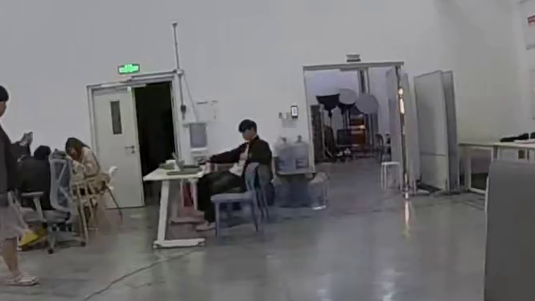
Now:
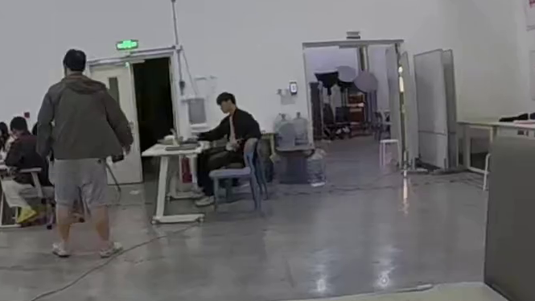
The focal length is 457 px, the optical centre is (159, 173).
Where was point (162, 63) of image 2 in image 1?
[164, 87]
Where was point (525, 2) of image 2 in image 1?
[524, 22]
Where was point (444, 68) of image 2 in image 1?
[444, 89]
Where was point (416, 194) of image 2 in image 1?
[417, 216]
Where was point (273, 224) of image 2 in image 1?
[275, 248]
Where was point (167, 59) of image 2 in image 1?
[169, 83]
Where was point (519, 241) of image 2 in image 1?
[518, 262]
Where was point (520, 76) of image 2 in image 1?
[519, 96]
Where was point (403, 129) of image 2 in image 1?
[404, 151]
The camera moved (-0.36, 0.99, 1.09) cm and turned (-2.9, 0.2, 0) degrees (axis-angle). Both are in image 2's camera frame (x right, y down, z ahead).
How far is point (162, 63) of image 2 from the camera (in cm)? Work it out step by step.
Match in image 1: (164, 87)
Lens distortion: small
Corrected for the turn = (164, 87) rotated by (2.9, -0.2, 0) degrees = (162, 63)
Parallax in x = 162 - 162 = 0 px, too small to triangulate
Estimated depth ≈ 735.7 cm
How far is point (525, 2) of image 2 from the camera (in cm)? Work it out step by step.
Match in image 1: (524, 22)
Lens distortion: too large to triangulate
Estimated depth ≈ 595.4 cm
